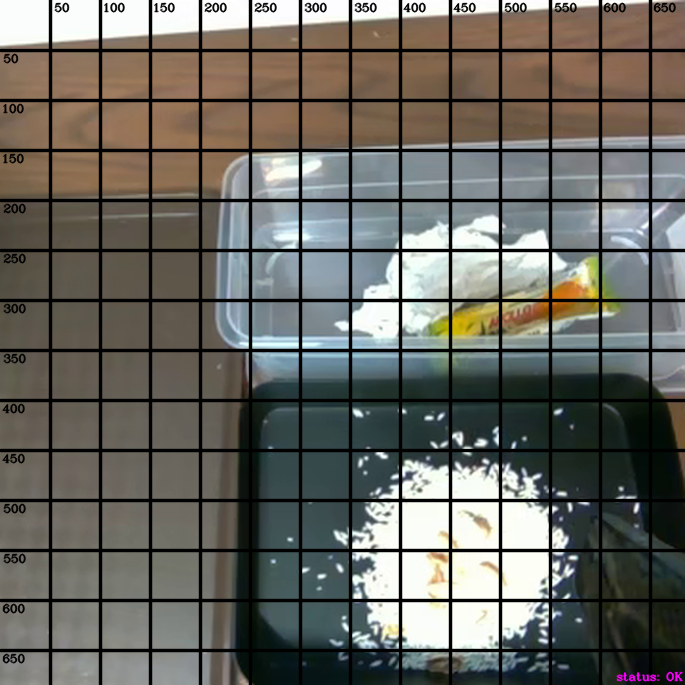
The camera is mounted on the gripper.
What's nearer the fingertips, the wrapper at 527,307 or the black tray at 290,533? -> black tray
